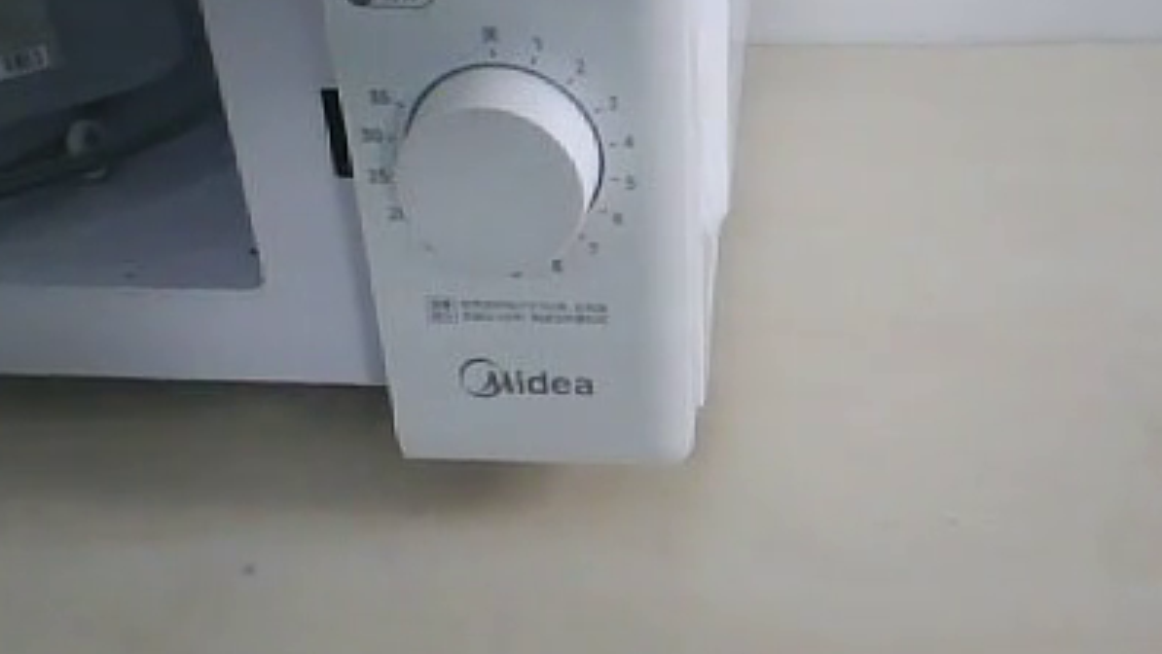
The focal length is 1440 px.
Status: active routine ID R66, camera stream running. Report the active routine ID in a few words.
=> R66
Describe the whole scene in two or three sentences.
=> The lower right part of a white Midea microwave sits on a beige surface, with a large round dial surrounded by printed numbers on its control panel. Part of the microwave's window is visible at the left, showing a dim interior. The surface to the right and in front is mostly bare.
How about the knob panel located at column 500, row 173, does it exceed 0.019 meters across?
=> Yes
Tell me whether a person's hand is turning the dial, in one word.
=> No
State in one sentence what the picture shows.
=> The picture shows a close view of a white microwave's control panel and part of its window, on a pale beige surface.
